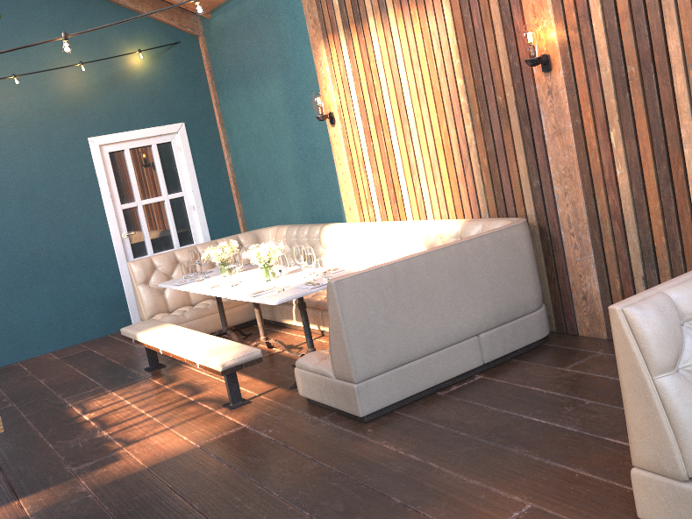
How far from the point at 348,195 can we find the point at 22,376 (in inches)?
142

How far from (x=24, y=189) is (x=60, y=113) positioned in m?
0.93

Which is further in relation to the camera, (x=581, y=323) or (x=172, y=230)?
(x=172, y=230)

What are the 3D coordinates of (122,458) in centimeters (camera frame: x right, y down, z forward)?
(-135, 120, 481)

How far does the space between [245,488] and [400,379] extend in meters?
1.12

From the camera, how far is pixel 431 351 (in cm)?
471

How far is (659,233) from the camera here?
4499 millimetres

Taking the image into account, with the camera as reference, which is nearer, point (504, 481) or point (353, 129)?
point (504, 481)

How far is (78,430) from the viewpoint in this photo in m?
5.55

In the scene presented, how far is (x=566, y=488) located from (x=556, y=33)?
285 centimetres

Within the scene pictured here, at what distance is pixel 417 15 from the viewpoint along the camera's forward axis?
230 inches

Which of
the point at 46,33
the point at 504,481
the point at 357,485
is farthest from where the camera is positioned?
the point at 46,33

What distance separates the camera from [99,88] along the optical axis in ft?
28.9

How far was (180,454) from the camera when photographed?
183 inches

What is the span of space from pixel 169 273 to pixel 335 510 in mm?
4840

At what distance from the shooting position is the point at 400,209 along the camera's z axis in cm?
668

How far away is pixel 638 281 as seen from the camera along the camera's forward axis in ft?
15.5

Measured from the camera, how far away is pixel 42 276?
8.55 meters

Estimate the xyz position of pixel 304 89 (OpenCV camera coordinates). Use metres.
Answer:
(-0.41, -1.68, 7.66)

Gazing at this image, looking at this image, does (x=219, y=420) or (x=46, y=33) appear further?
(x=46, y=33)

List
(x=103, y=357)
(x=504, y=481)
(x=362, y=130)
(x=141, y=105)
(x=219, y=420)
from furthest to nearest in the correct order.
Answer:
(x=141, y=105)
(x=103, y=357)
(x=362, y=130)
(x=219, y=420)
(x=504, y=481)

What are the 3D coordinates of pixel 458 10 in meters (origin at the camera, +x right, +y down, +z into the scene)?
(0.80, -1.78, 5.45)

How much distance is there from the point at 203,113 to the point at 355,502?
6.78 m
